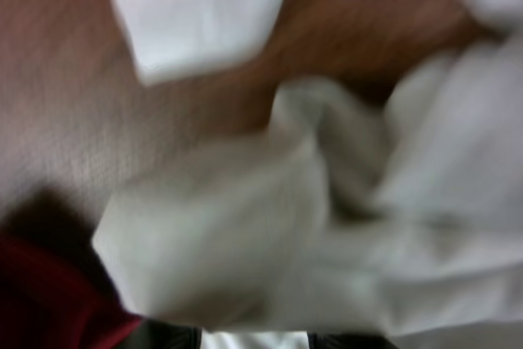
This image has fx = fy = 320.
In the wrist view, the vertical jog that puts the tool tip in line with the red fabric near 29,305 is 1.2 centimetres down.
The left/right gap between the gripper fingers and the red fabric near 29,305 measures 7.7 centimetres to the left.
